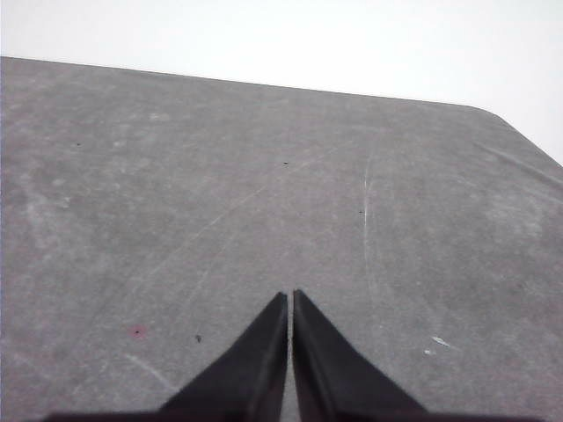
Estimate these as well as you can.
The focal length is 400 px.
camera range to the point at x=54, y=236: 0.306 meters
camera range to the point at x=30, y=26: 0.631 meters
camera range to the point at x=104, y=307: 0.256 meters
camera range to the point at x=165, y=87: 0.621 meters
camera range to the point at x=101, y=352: 0.229 meters
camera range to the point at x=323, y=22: 0.642 meters
